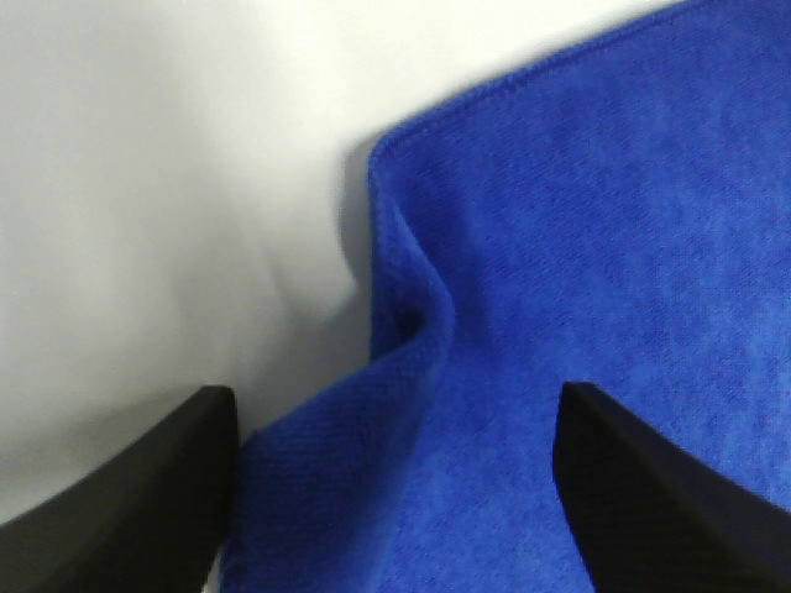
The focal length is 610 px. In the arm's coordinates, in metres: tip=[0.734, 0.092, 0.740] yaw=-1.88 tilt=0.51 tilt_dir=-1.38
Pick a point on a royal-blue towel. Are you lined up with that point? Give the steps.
Royal-blue towel: at (581, 219)
Where the gripper would land: (362, 405)
Error right in the image ≈ 0.057 m
Error up in the image ≈ 0.040 m
Image right, in the arm's axes = (cos(yaw), sin(yaw)) = (cos(-1.88), sin(-1.88)) = (-0.304, -0.953)
Image up, in the arm's axes = (-sin(yaw), cos(yaw)) = (0.953, -0.304)
Move = error right * image right + error up * image up = 0.057 * (-0.304, -0.953) + 0.040 * (0.953, -0.304) = (0.021, -0.066) m
New position = tip + move = (0.734, 0.092) + (0.021, -0.066) = (0.755, 0.026) m
Distance to move = sqrt(0.021^2 + (-0.066)^2) = 0.069 m
Lined up (within 0.02 m)? 0.069 >= 0.02, so no
